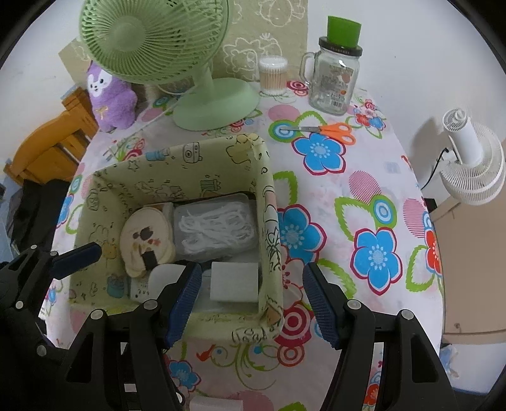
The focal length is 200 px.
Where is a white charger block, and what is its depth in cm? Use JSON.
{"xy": [234, 281], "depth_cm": 17.4}
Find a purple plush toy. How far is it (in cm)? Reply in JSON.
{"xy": [113, 99], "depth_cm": 28.0}
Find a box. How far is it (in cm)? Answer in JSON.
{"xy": [224, 166], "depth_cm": 17.9}
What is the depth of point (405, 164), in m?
0.251
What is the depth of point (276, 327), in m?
0.098
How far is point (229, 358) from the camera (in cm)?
17.1
